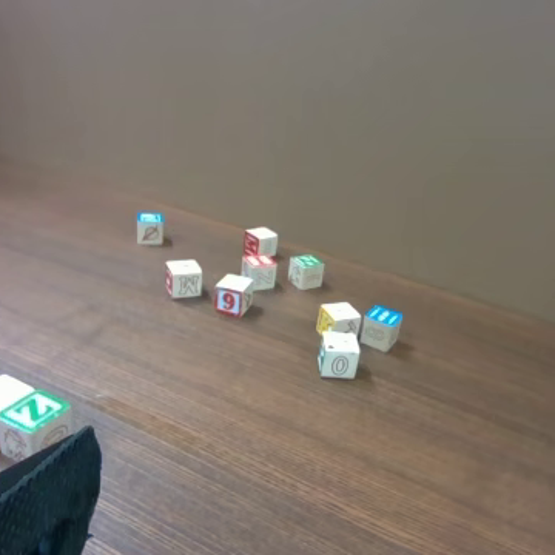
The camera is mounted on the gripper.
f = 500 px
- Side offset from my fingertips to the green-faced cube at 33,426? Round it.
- In the left-right direction, the green-faced cube at 33,426 is displaced from the claw by 18 centimeters left.
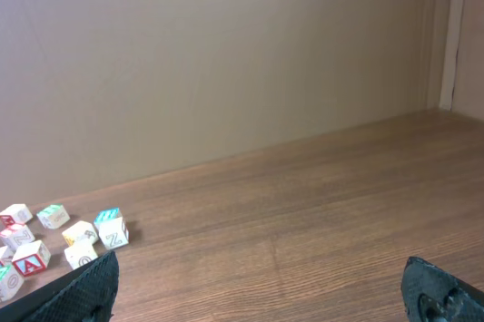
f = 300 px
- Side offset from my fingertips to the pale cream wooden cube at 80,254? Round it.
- In the left-right direction, the pale cream wooden cube at 80,254 is displaced from the claw by 23 centimeters left.
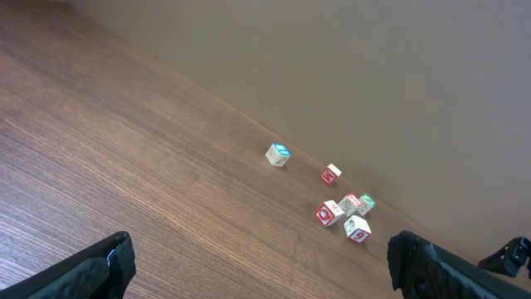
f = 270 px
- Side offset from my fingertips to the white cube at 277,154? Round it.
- In the left-right direction, the white cube at 277,154 is displaced from the claw by 2 centimeters right.
